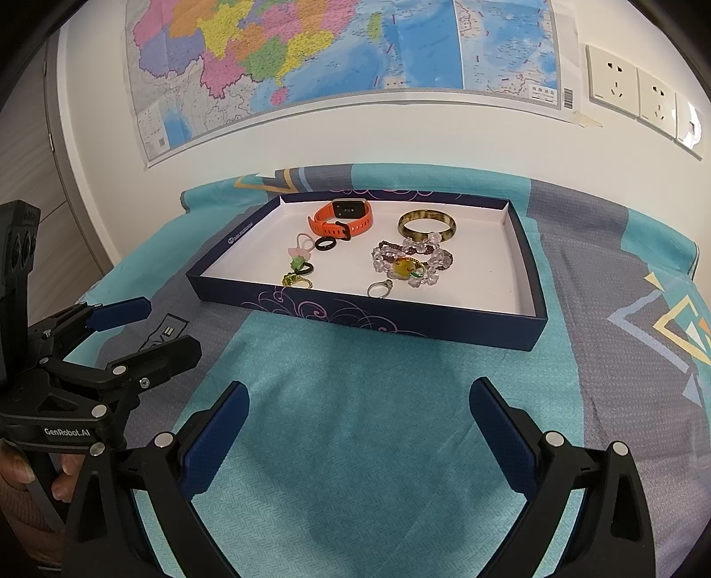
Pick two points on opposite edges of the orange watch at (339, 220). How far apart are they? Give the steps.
True span ≈ 7.0 cm
Opposite edges: (308, 222), (372, 218)
Span in pixels = √((372 − 308)² + (222 − 218)²) = 64 px
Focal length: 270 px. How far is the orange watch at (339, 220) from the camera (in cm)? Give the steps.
Distance from the camera = focal length × true span / span in pixels = 270 × 7.0 / 64 = 29.5 cm
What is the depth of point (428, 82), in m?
0.25
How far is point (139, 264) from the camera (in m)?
0.34
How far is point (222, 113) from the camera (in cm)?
36.6
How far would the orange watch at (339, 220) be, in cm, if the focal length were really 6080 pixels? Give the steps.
Distance from the camera = focal length × true span / span in pixels = 6080 × 7.0 / 64 = 665.0 cm
